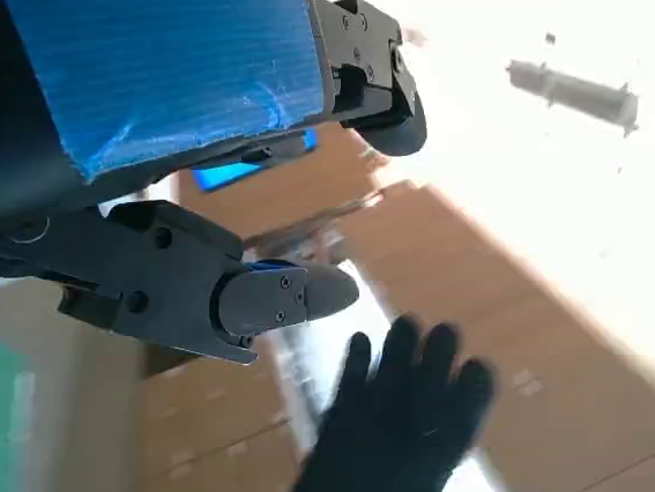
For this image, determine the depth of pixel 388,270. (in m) 2.885 m.
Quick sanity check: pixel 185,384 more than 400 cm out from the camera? No.
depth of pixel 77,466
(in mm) 1786 mm.
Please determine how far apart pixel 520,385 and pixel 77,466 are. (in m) 1.885 m.
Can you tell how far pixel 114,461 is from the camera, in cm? 206.3 cm.
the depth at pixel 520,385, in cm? 201.7 cm.
